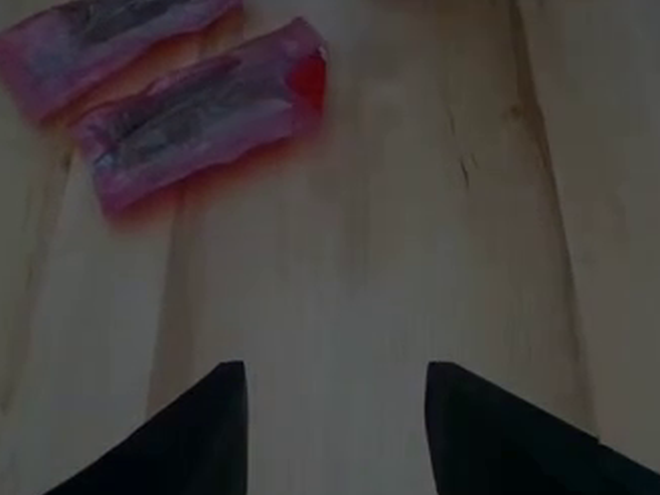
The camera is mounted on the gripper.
Depth to the surface at <11, 91>, please.
=> 27.5 cm
Range to the surface at <624, 87>?
=> 26.2 cm
I'd like to know the distance between the surface at <491, 166> and the surface at <654, 449>.
=> 10.9 cm
Say how far the surface at <59, 349> is from the surface at <367, 93>.
=> 15.2 cm
Estimate the camera's range to the surface at <93, 180>.
=> 24.9 cm
I'd like the distance from the camera to the surface at <654, 449>.
=> 19.3 cm
Of the surface at <367, 93> and the surface at <59, 349>, which is a longer way from the camera?
=> the surface at <367, 93>
